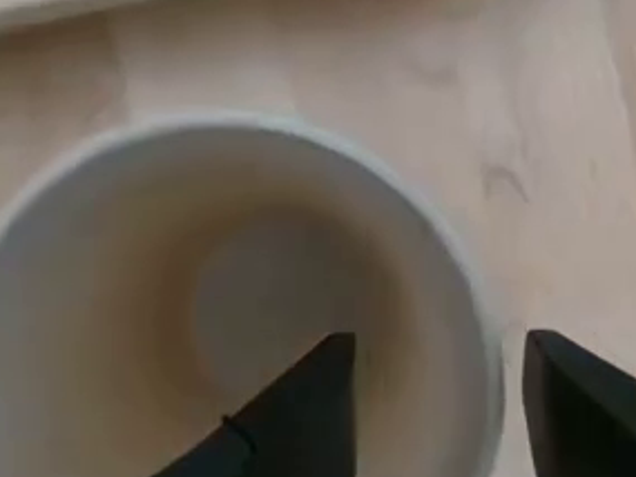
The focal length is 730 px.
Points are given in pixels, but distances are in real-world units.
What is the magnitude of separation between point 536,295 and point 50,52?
0.157m

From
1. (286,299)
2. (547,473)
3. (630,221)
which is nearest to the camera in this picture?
(547,473)

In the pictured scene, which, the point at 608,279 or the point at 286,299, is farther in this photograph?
the point at 608,279

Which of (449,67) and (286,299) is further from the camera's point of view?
(449,67)

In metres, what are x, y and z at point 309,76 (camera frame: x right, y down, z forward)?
(-0.002, -0.047, 0.210)

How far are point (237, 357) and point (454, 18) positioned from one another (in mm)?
114

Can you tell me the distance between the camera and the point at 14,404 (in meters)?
0.107

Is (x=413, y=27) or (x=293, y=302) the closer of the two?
(x=293, y=302)

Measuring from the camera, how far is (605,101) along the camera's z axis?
0.207m

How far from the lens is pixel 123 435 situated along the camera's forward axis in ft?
0.435

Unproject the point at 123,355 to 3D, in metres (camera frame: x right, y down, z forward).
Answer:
(-0.037, 0.023, 0.142)

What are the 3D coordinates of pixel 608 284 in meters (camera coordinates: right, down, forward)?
(0.085, 0.013, 0.207)

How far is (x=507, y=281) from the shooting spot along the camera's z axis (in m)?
0.208

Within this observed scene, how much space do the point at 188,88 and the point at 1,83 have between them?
54 mm

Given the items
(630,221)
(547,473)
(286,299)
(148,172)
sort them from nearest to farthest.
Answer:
(547,473), (148,172), (286,299), (630,221)

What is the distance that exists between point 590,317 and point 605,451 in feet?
0.467

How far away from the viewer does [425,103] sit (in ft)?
0.685

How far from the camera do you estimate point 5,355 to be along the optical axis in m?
0.106

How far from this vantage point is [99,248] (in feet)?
0.405

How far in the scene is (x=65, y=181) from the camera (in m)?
0.102

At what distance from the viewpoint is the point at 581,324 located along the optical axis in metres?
0.208

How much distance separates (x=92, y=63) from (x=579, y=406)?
6.94 inches
